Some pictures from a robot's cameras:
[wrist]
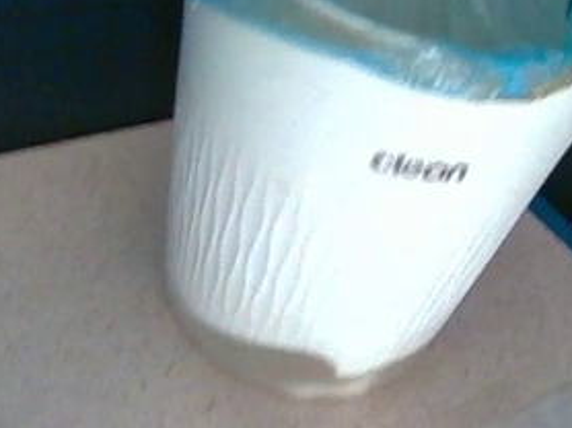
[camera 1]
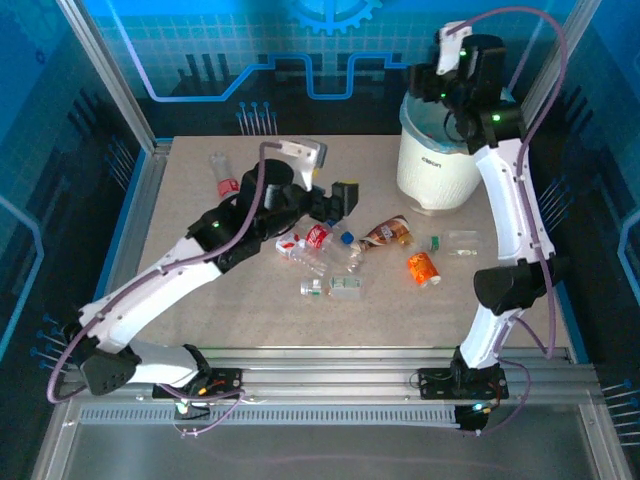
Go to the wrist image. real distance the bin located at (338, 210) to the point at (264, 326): 12.2 cm.
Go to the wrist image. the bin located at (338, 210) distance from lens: 42.3 cm.
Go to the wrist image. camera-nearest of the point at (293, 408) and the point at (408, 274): The point at (408, 274).
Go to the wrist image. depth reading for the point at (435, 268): 46.7 cm.
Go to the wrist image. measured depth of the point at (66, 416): 51.0 cm.
